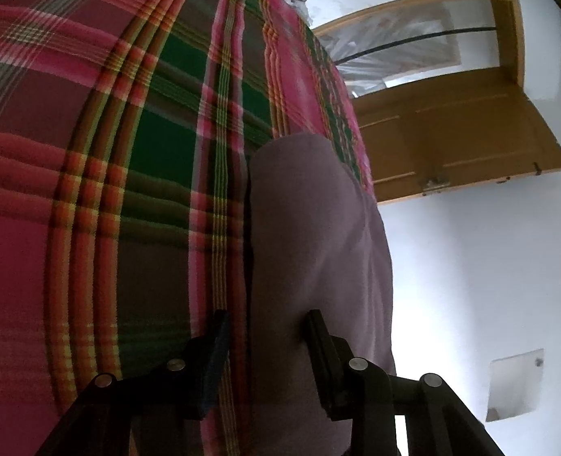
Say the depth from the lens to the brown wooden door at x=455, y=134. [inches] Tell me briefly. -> Looks like 48 in.
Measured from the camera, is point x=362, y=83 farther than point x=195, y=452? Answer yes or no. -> yes
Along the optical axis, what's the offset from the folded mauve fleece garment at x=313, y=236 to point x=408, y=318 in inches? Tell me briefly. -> Just about 46 in.
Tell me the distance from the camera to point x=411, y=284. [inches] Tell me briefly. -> 53 in from the camera.
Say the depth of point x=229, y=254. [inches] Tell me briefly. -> About 5 in from the camera.
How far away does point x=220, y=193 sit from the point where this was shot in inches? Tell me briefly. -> 5 in.
